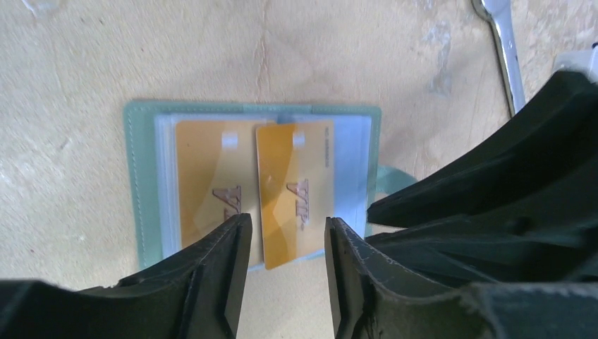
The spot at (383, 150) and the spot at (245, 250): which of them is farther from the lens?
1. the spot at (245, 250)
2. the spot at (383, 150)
2
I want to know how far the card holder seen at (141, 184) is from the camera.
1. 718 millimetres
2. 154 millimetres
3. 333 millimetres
2
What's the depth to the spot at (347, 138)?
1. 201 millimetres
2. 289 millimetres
1
